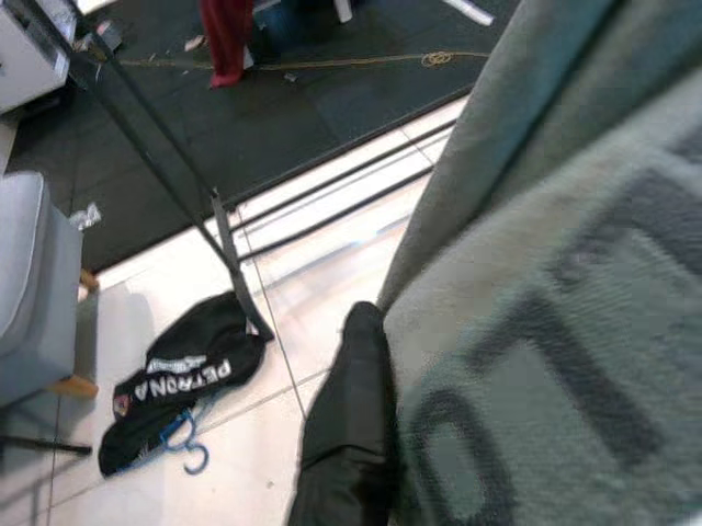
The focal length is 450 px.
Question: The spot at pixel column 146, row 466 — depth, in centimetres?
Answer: From the lens, the spot at pixel column 146, row 466 is about 86.4 cm away.

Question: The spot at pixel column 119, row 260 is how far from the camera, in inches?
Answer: In camera coordinates, the spot at pixel column 119, row 260 has a depth of 48.1 in.

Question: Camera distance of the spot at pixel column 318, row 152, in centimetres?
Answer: In this image, the depth of the spot at pixel column 318, row 152 is roughly 126.1 cm.

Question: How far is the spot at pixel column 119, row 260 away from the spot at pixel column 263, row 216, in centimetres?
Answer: Taking depth into account, the spot at pixel column 119, row 260 and the spot at pixel column 263, row 216 are 47.7 cm apart.

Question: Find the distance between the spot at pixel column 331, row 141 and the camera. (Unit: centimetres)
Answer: The spot at pixel column 331, row 141 is at a depth of 127.4 cm.

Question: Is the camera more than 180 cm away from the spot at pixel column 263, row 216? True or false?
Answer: false

